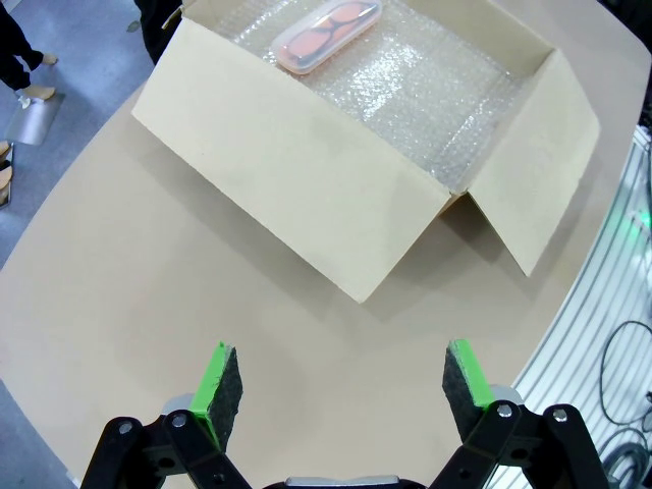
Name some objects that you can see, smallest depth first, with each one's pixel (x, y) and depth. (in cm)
cardboard box: [337, 194]; 32.0 cm
clear bubble wrap: [434, 96]; 40.9 cm

